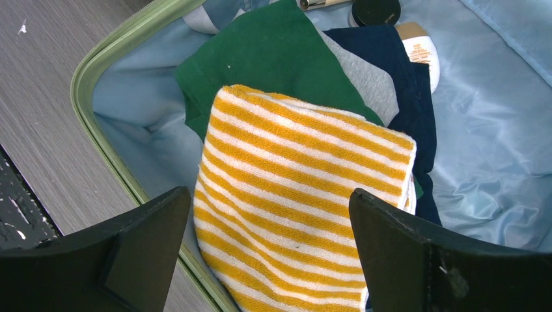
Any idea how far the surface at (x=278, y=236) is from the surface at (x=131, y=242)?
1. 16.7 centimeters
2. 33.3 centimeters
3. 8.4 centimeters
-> 1.
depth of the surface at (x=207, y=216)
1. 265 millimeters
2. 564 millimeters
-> 1.
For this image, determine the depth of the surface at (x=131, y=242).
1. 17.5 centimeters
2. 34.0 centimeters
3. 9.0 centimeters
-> 3.
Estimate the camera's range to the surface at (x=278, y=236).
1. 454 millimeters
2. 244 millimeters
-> 2.
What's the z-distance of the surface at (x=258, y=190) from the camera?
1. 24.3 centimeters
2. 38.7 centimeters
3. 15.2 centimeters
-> 1.
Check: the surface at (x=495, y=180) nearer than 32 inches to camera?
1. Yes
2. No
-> 1.
